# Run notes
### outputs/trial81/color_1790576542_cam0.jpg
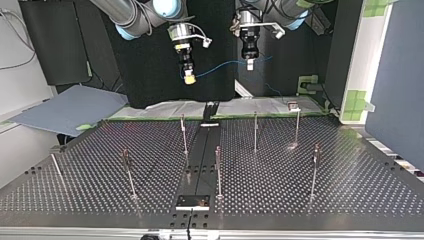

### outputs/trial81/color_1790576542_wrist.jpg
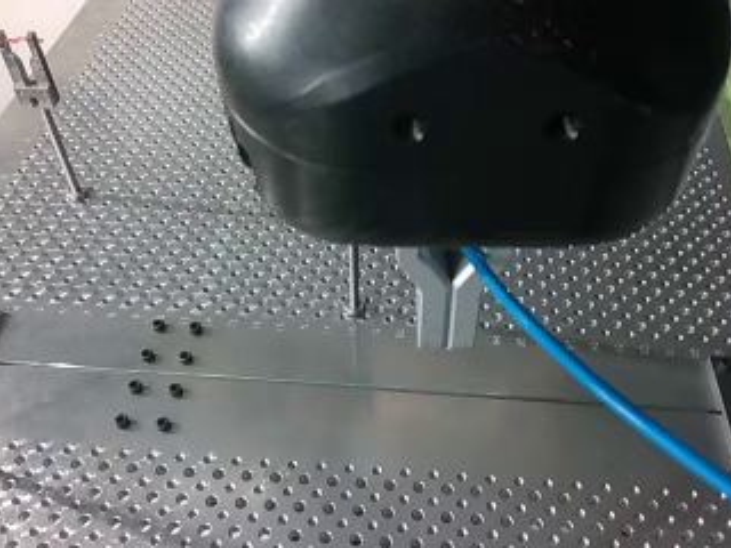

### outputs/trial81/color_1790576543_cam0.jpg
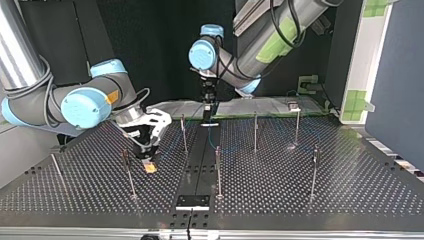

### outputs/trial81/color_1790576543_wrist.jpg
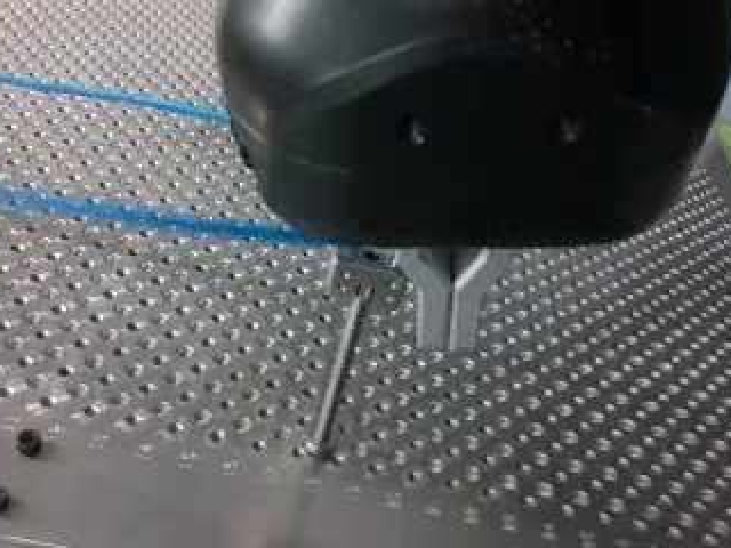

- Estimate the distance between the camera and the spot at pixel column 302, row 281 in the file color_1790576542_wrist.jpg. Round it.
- 0.61 m
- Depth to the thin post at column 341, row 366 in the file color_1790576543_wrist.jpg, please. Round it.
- 0.32 m
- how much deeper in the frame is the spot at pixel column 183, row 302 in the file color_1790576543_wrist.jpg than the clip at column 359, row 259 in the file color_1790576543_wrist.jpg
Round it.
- 0.14 m
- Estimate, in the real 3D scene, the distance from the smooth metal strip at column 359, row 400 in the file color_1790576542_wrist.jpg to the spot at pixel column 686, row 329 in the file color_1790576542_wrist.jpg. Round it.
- 0.28 m
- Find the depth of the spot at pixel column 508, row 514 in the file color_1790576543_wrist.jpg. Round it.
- 0.34 m
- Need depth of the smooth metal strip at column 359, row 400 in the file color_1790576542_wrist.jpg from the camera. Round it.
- 0.53 m
